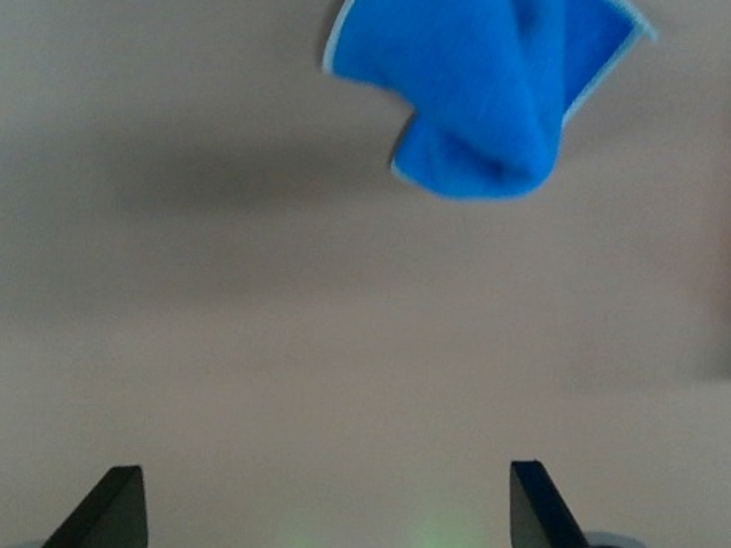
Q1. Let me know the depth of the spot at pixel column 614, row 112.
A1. 347 millimeters

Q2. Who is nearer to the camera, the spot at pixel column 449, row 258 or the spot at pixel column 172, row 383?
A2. The spot at pixel column 449, row 258

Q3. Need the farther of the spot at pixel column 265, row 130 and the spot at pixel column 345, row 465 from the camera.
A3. The spot at pixel column 345, row 465

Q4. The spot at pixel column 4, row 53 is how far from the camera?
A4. 339 millimeters

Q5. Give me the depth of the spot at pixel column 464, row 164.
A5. 326 millimeters

